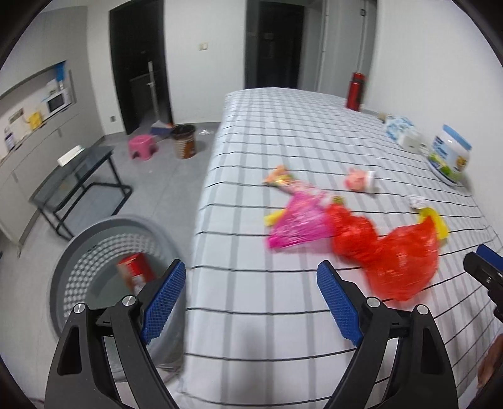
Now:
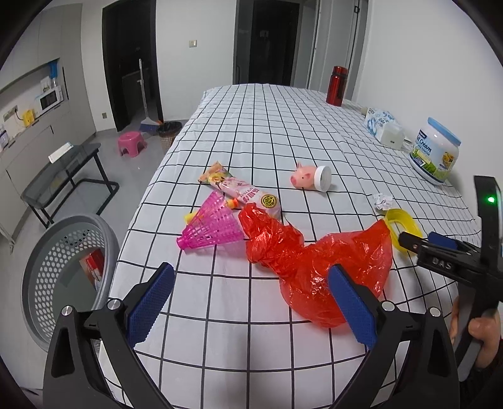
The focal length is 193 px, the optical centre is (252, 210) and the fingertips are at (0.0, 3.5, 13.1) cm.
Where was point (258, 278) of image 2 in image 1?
[344, 269]
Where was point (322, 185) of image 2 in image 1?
[371, 187]
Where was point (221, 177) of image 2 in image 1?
[288, 179]
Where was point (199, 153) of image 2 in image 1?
[252, 155]
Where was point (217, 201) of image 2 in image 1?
[306, 202]
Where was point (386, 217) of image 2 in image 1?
[421, 214]
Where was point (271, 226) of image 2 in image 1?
[357, 223]
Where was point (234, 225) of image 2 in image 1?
[324, 224]
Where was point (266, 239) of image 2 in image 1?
[355, 234]
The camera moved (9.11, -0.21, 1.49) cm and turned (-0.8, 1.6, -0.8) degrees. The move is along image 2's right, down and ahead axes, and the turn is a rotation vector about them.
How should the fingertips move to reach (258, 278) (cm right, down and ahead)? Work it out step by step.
Same point in image 1: (344, 269)
Lens distortion: too large to triangulate
Depth by eye ≈ 18.6 cm
Right of the camera ≈ 0.6 cm
Down from the camera ≈ 6.8 cm
Offset = (right, down, depth) − fingertips = (0.6, 6.8, 18.6) − (0.0, 3.5, 13.1) = (0.6, 3.3, 5.5) cm
Between the fingers? no
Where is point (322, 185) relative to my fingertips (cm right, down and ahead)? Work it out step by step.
Same point in image 1: (371, 187)
Lens distortion: too large to triangulate
Depth by eye ≈ 27.0 cm
Right of the camera ≈ 10.4 cm
Down from the camera ≈ -3.7 cm
Offset = (right, down, depth) − fingertips = (10.4, -3.7, 27.0) − (0.0, 3.5, 13.1) = (10.4, -7.2, 13.9) cm
Between the fingers? no
